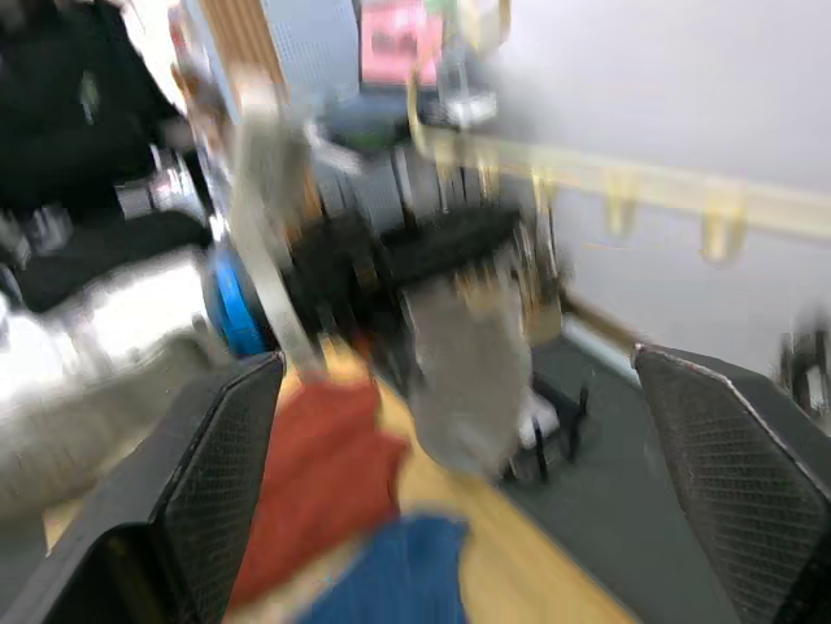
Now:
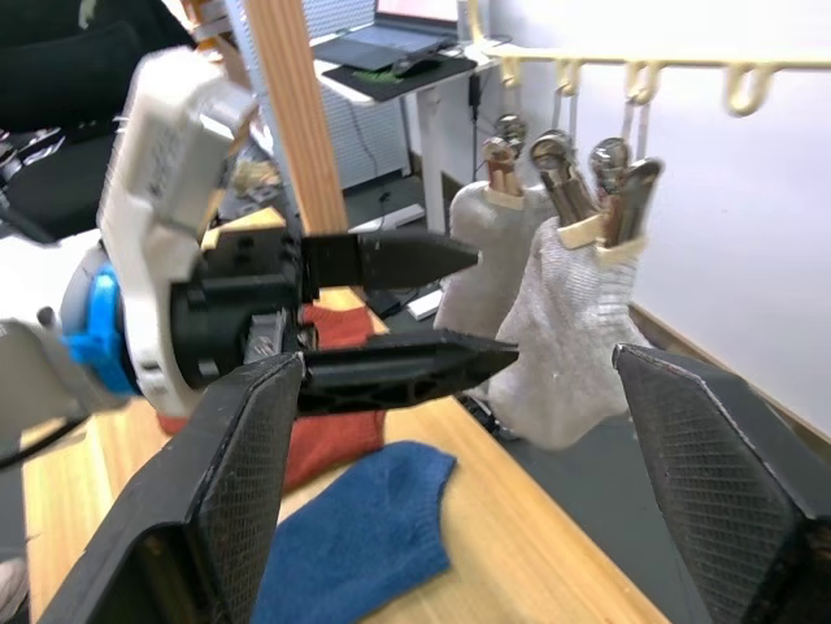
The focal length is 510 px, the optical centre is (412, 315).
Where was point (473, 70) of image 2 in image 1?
[457, 127]
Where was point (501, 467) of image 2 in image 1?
[515, 528]
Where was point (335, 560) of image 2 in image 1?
out of view
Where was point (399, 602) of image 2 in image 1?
out of view
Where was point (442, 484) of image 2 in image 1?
[458, 550]
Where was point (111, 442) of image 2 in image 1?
hidden
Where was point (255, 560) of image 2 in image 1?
on the gripper
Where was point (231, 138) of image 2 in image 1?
moved
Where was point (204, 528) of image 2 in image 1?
on the gripper
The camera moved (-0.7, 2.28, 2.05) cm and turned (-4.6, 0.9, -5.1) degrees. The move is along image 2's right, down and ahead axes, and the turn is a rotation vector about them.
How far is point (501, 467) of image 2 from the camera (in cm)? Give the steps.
In image 1: (515, 528)
Lens distortion: small
Corrected for the turn = (515, 528) rotated by (4.6, -0.9, 5.1) degrees = (487, 489)
Parallax in y = 489 - 467 = 22 px
Pixels from centre = 489 - 315 = 174 px
Depth = (focal length * move down - pixels from centre * move ahead) / parallax = (510 * 2.28 - 174 * 2.05) / 22 = (1162.8 - 356.7) / 22 = 806.1 / 22 = 36.6 cm
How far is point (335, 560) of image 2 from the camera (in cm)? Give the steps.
In image 1: out of view, so can't triangulate
Depth by eye ≈ 32.2 cm
